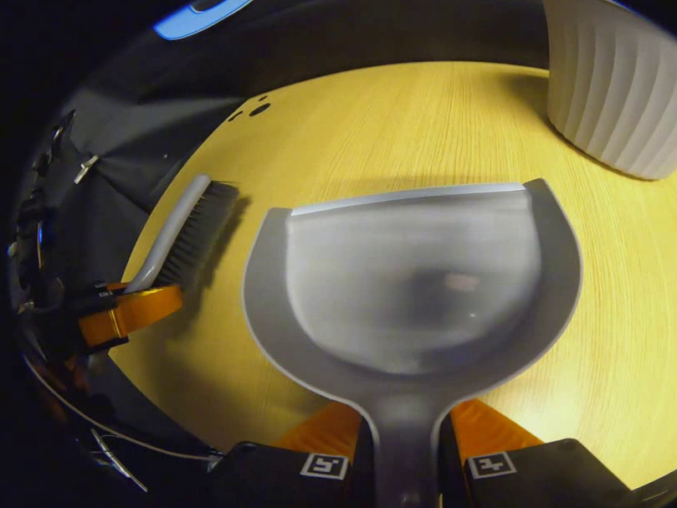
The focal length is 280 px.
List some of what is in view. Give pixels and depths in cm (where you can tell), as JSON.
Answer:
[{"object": "desktop", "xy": [659, 282]}, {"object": "grey dustpan", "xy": [408, 282], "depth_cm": 15.9}]

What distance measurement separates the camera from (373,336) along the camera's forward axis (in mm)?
151

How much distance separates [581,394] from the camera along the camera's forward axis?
89 millimetres

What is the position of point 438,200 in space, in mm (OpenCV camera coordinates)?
(66, -43, 171)

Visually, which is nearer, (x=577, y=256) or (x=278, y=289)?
(x=577, y=256)

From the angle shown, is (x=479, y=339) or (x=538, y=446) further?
(x=479, y=339)

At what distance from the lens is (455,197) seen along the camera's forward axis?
16.6 centimetres

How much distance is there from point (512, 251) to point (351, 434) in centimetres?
14.3

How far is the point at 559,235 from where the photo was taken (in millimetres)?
112

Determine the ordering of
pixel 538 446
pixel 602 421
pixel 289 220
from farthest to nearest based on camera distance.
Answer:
pixel 289 220 > pixel 602 421 > pixel 538 446

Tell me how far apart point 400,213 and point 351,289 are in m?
0.067

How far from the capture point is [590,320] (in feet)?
0.358

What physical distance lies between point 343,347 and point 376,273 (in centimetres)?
5.7

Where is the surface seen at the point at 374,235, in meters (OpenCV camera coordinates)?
(0.024, -0.014, 0.179)

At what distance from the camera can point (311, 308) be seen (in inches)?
6.76

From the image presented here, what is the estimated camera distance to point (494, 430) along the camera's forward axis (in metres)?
0.064

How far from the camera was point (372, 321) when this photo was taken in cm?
15.5

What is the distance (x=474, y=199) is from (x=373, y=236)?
2.95 inches
